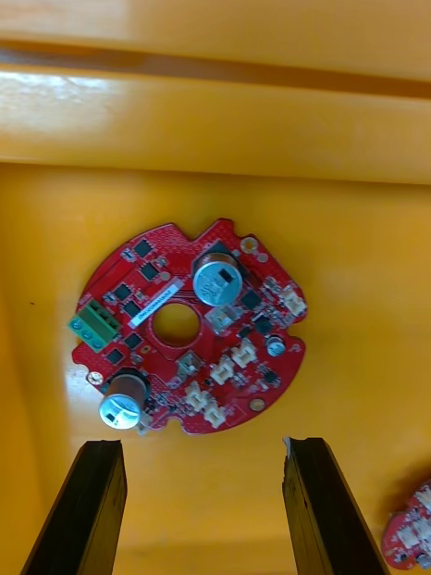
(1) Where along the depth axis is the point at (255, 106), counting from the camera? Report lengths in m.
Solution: Its depth is about 0.061 m.
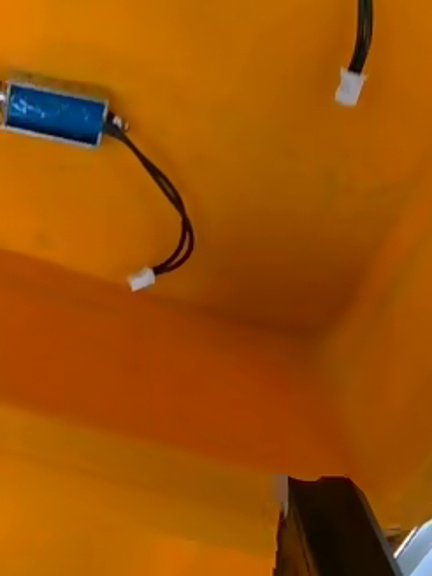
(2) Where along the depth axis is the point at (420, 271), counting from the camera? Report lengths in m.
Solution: Its depth is about 0.221 m.
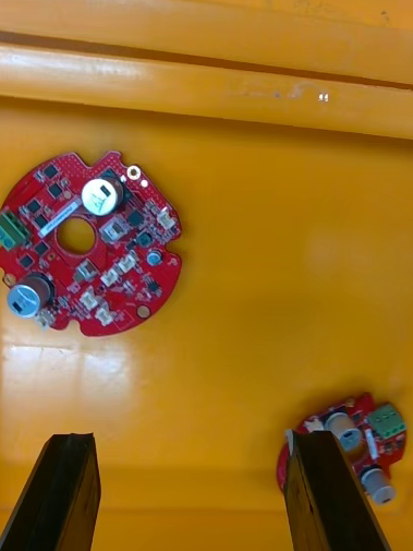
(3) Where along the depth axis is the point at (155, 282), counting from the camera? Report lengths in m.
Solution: Its depth is about 0.214 m.
